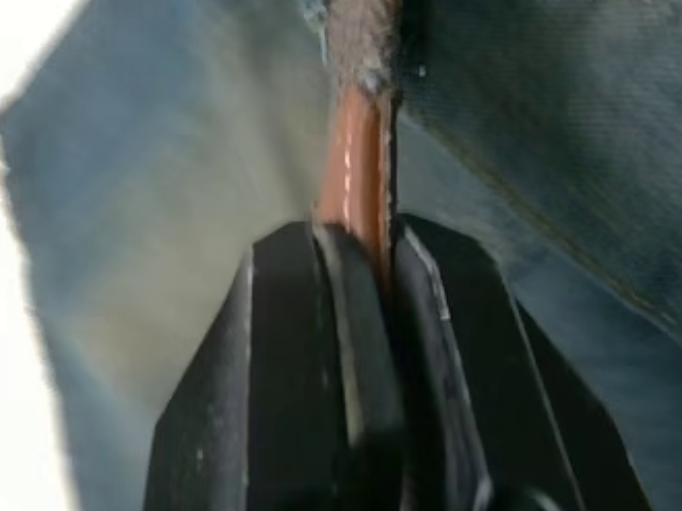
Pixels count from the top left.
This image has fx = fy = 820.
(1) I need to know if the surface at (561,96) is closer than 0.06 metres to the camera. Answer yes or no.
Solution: No
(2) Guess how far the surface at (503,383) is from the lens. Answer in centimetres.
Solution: 6.6 centimetres
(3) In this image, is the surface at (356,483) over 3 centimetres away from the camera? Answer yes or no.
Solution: Yes
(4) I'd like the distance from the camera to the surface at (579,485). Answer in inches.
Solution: 2.4 inches
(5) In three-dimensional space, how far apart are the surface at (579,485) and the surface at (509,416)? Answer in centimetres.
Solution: 0.7 centimetres
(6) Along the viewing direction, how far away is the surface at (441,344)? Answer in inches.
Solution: 2.7 inches
